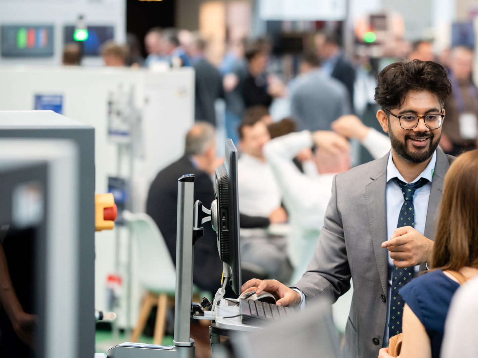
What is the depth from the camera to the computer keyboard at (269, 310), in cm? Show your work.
Edge pixels: (239, 305), (293, 312)
Real size parallel to the image plane ≈ 12.5 cm
Apparent size = √((293 − 239)² + (312 − 305)²) = 54 px
Focal length ≈ 1660 px
Distance from the camera = focal length × real size / apparent size = 1660 × 12.5 / 54 = 384.3 cm
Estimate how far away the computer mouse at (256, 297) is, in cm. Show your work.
Edge pixels: (242, 293), (277, 299)
Real size parallel to the image plane ≈ 8.4 cm
Apparent size = √((277 − 242)² + (299 − 293)²) = 36 px
Distance from the camera = focal length × real size / apparent size = 1660 × 8.4 / 36 = 387.3 cm
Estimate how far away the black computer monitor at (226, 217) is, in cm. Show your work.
Edge pixels: (229, 139), (234, 292)
Real size parallel to the image plane ≈ 35.0 cm
Apparent size = √((234 − 229)² + (292 − 139)²) = 153 px
Distance from the camera = focal length × real size / apparent size = 1660 × 35.0 / 153 = 379.7 cm
